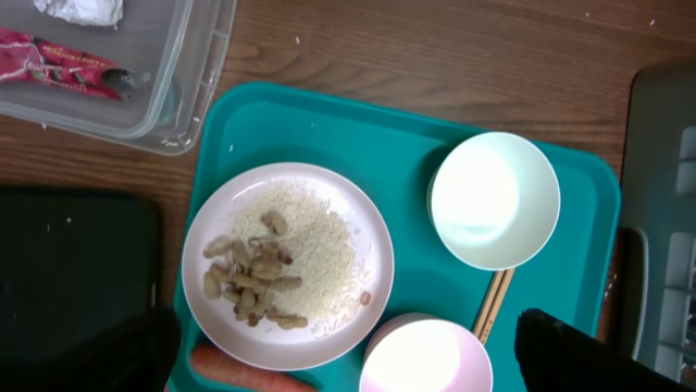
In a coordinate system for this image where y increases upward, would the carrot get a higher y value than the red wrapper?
no
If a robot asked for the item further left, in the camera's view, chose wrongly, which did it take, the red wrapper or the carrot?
the carrot
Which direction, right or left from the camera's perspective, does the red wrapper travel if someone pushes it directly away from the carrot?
left
